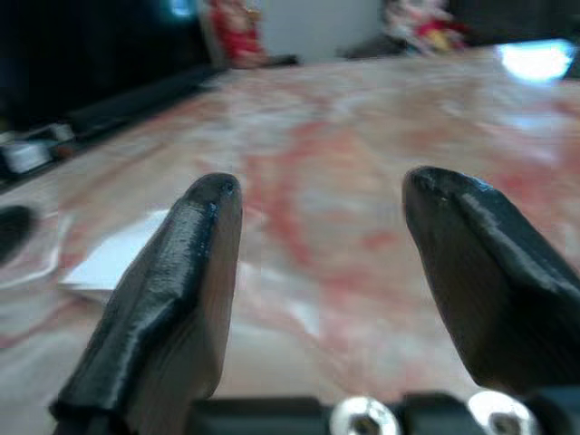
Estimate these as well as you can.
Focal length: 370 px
(1) i need the depth for pixel (x=558, y=188)
A: 10.3 in
B: 4.9 in
C: 21.8 in
Solution: A: 10.3 in
(2) Is the distance from the camera to pixel (x=43, y=348) greater than the distance to pixel (x=171, y=213)?
A: No
B: Yes
Solution: B: Yes
(3) Say the depth of pixel (x=303, y=171).
A: 14.6 in
B: 28.4 in
Solution: A: 14.6 in
(4) How far into the scene is pixel (x=499, y=220), counting from the camera?
A: 1.3 in
B: 2.5 in
Solution: B: 2.5 in
